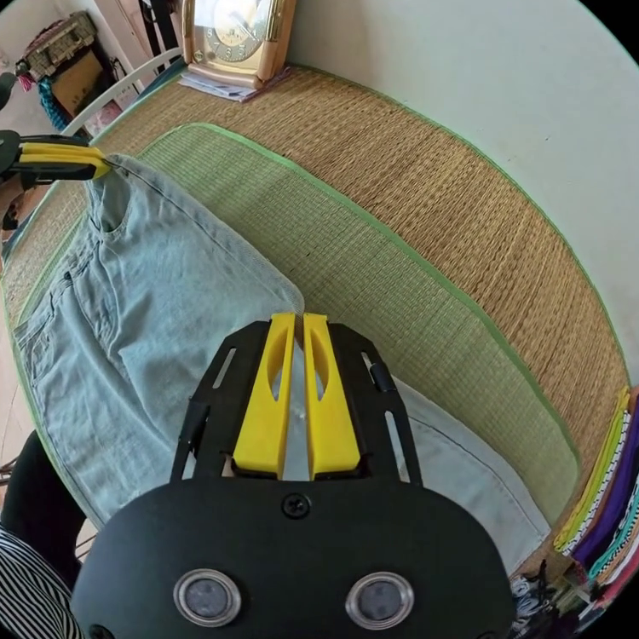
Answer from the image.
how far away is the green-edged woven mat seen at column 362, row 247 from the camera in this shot roughly 332 mm
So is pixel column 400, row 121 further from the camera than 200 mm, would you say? yes
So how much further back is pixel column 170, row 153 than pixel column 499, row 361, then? roughly 68 mm
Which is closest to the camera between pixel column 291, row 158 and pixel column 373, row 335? pixel column 373, row 335
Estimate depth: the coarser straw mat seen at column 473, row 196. roughly 351 mm
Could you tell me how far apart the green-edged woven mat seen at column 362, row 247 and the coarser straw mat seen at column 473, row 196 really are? roughly 249 mm
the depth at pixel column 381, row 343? roughly 311 mm
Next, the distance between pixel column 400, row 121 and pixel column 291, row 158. roughly 253 mm
